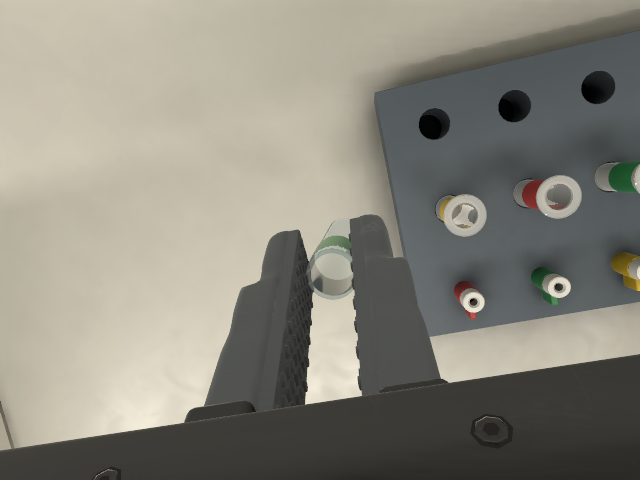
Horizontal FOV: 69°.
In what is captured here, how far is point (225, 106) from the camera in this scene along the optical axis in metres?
0.313

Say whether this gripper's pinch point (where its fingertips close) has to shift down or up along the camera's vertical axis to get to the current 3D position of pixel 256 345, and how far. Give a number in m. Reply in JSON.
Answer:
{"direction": "down", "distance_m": 0.019}

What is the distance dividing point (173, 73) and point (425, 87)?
0.167 m

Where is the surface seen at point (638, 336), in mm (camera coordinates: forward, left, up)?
(307, -209, -63)

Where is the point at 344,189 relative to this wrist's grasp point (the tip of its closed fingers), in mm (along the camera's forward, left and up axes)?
(160, -13, 37)

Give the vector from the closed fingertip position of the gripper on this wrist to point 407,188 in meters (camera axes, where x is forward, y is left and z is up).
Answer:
(0.123, -0.048, 0.034)

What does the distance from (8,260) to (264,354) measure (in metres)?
0.330

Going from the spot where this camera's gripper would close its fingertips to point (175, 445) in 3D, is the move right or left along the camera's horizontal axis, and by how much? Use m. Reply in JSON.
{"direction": "left", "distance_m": 0.024}

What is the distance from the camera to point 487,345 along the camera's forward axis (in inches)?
12.52

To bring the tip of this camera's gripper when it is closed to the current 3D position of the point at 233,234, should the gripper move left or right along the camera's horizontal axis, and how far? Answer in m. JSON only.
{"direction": "left", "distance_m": 0.064}

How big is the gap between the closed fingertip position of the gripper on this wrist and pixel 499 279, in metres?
0.163

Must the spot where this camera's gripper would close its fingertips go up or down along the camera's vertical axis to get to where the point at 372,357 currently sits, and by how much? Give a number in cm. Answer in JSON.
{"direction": "down", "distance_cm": 1.9}

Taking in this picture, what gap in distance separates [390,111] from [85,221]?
0.226m

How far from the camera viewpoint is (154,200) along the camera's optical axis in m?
0.327

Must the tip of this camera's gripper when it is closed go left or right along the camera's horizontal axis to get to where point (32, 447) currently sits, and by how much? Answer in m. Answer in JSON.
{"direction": "left", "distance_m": 0.047}

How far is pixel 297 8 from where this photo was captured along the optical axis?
0.983ft

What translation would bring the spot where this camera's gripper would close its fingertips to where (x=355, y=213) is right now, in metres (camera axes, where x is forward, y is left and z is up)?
(0.162, -0.020, 0.021)

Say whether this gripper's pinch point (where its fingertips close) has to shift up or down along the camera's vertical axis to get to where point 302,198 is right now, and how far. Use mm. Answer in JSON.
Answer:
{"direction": "up", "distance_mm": 31}

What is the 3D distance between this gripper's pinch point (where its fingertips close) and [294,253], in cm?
2.1

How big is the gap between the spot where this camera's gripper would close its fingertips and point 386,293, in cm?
4.9
